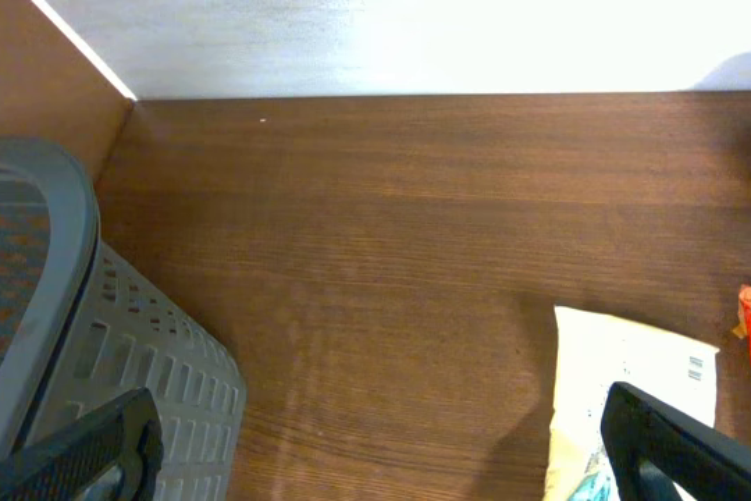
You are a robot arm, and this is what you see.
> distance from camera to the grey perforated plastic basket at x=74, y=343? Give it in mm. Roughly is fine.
Roughly 195 millimetres
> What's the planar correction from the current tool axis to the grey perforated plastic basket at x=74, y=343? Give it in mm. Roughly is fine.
Left: 135 millimetres; down: 50 millimetres
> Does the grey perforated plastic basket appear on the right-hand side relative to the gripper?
No
